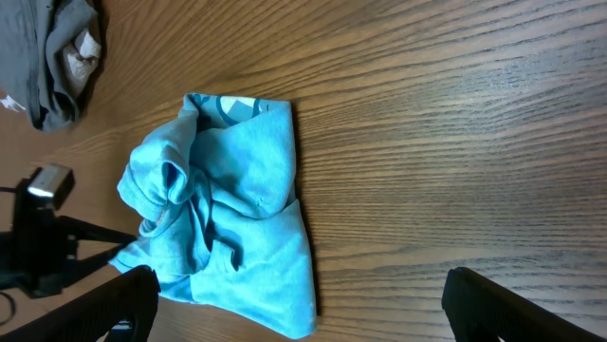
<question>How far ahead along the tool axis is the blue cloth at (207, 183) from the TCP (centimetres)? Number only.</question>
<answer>17.8</answer>
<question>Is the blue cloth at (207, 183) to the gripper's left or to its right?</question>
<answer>left</answer>
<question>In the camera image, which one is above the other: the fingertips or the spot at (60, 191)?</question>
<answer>the spot at (60, 191)</answer>
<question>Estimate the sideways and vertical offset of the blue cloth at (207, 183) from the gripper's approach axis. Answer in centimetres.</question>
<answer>8.7 to the left and 5.7 down</answer>
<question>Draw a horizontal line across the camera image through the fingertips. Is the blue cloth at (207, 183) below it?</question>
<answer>no</answer>
